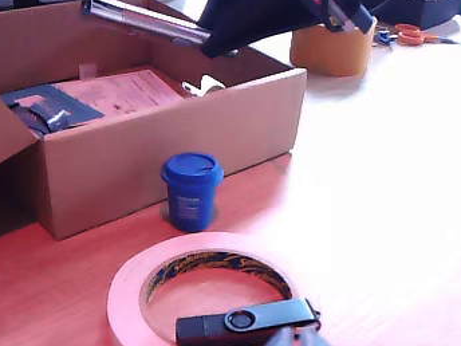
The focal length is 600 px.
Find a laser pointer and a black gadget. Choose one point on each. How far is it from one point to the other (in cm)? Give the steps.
Laser pointer: at (141, 16), depth: about 38.4 cm
Black gadget: at (244, 321), depth: about 29.1 cm
Gap across the image: about 19.1 cm
Depth gap = 38.4 - 29.1 = 9.3 cm
Distance = sqrt(gap across the image^2 + depth gap^2) = sqrt(19.1^2 + 9.3^2) = 21.2 cm
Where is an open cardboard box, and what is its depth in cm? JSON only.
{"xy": [172, 136], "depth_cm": 37.6}
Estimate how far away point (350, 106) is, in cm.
57.1
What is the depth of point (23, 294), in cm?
32.0
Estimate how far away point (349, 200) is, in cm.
43.3
